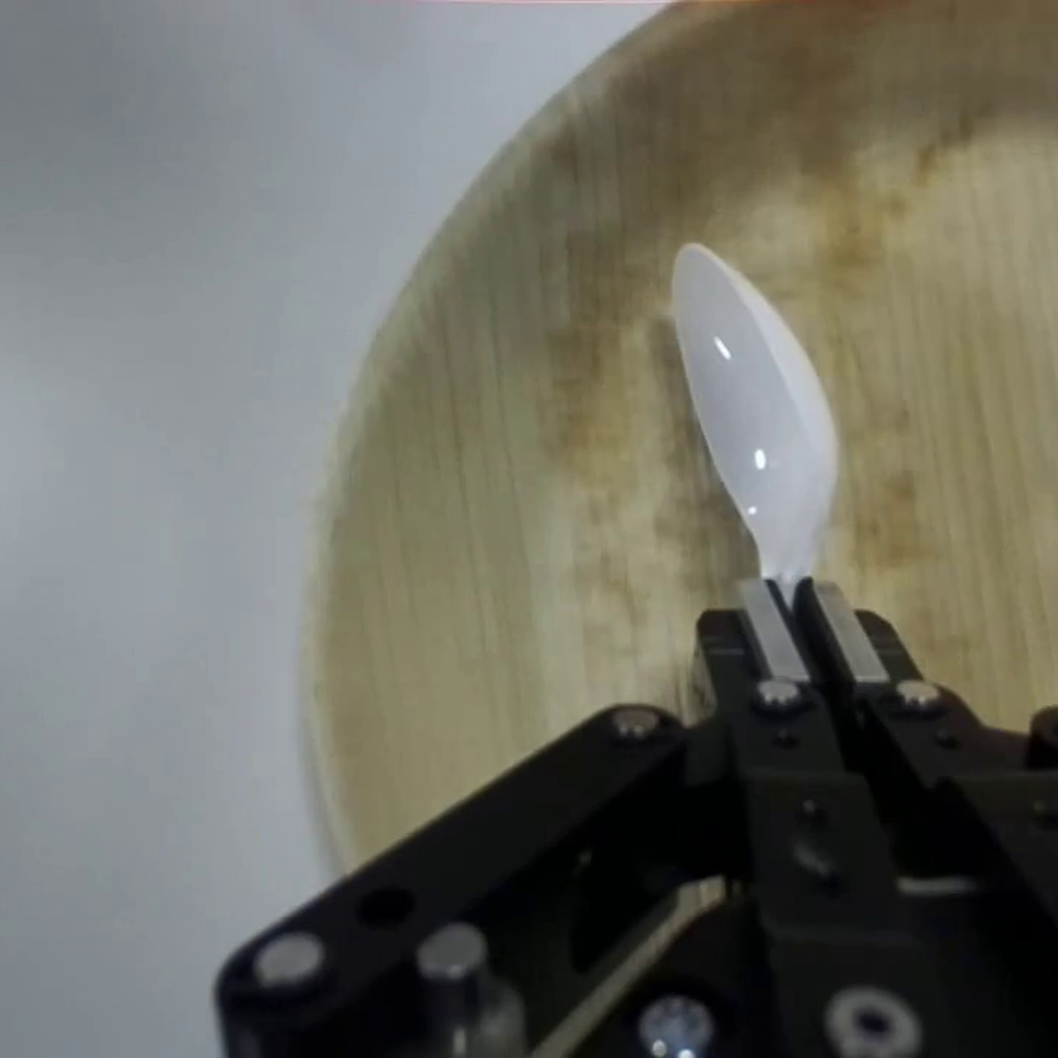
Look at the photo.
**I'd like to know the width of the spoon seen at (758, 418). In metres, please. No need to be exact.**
Around 0.02 metres.

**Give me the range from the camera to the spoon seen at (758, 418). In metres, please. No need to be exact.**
Around 0.17 metres.

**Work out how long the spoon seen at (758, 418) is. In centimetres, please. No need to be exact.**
Around 6 centimetres.

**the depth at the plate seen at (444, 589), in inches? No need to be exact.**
Around 8 inches.

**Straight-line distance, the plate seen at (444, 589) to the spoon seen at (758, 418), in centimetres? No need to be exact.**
Around 7 centimetres.

